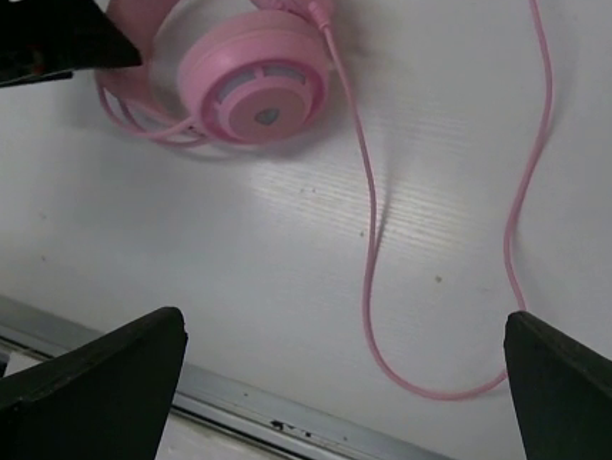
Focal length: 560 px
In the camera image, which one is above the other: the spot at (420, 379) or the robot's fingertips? In the camera image, the robot's fingertips are above the spot at (420, 379).
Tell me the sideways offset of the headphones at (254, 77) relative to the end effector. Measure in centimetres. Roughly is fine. About 7 centimetres to the left.
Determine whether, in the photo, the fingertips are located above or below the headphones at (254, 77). The fingertips appear below the headphones at (254, 77) in the photo.
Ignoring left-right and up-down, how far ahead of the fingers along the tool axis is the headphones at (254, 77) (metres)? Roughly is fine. 0.23 metres from the fingertips.
